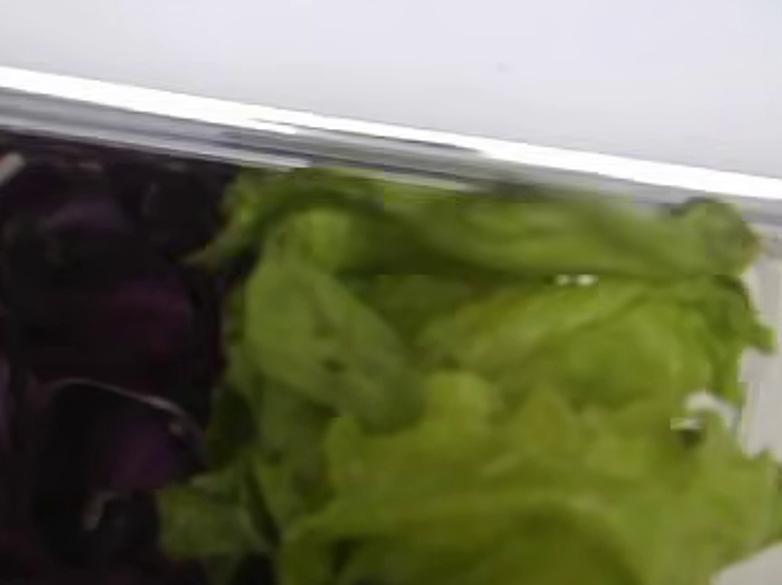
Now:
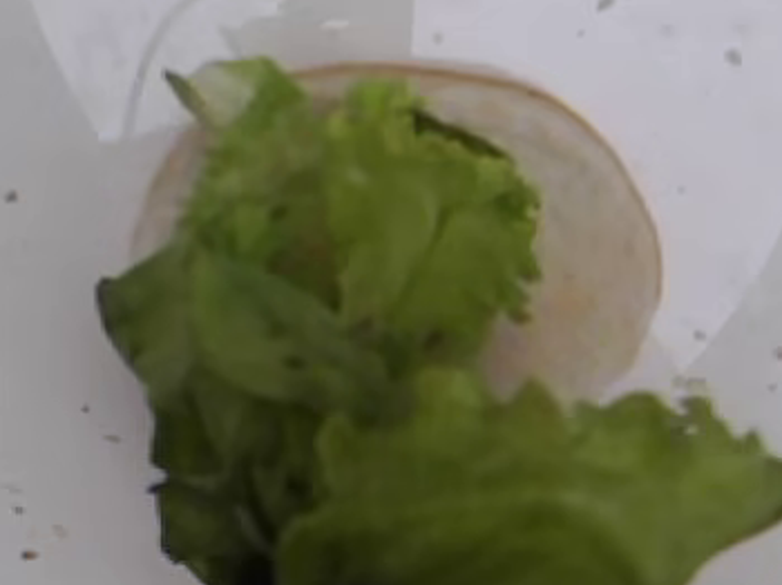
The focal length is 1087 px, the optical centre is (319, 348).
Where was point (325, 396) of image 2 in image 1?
moved
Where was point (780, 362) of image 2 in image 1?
out of view
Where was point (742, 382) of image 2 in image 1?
out of view
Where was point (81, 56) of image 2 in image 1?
out of view
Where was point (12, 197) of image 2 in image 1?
out of view
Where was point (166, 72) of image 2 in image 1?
out of view
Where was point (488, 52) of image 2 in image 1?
out of view
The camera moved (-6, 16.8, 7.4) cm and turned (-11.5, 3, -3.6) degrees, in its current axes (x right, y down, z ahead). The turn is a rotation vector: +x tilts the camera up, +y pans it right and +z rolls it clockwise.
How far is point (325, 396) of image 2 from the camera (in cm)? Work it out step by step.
In image 1: it moved, so can't triangulate
Depth ≈ 11.4 cm
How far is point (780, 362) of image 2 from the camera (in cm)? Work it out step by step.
In image 1: out of view, so can't triangulate
Depth ≈ 19.6 cm
